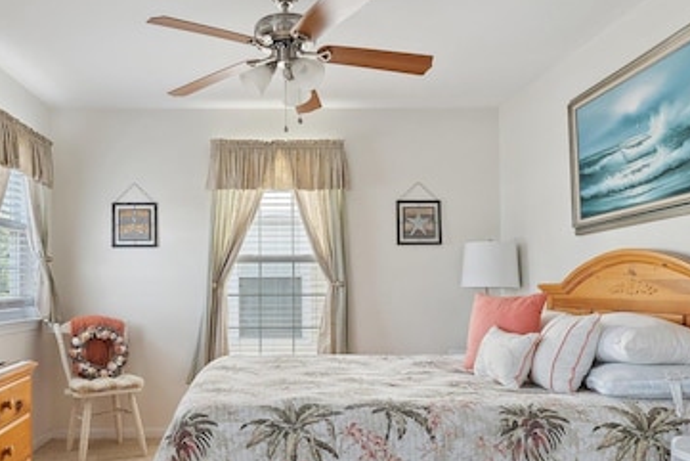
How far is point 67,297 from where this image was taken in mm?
4315

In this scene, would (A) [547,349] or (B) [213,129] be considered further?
(B) [213,129]

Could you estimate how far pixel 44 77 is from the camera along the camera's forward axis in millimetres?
3808

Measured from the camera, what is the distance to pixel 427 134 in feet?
16.0

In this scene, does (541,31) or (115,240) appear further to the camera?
(115,240)

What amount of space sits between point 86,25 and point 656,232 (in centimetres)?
313

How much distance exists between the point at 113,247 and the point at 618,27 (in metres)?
3.65

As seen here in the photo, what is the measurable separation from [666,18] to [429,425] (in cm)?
230

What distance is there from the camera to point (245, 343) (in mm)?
4582

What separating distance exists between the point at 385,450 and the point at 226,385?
0.75 m

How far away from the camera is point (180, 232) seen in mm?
4501

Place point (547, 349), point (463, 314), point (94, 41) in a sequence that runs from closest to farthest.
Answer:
1. point (547, 349)
2. point (94, 41)
3. point (463, 314)

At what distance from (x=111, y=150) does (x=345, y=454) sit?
3.41 m

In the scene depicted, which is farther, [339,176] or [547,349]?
[339,176]

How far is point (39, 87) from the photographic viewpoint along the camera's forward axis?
400 centimetres

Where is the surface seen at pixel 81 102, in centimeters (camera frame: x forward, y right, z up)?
(434, -206, 99)

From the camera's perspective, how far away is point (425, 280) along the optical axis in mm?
4761

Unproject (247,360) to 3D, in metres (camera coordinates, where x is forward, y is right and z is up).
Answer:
(3.20, -0.56, -0.75)

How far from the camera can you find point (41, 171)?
3.98 m

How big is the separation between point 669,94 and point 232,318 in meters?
3.20

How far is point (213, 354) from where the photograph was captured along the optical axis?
14.2 ft

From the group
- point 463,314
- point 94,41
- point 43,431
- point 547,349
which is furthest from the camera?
point 463,314

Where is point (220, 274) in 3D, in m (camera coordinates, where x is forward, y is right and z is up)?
(4.42, -0.99, -0.35)
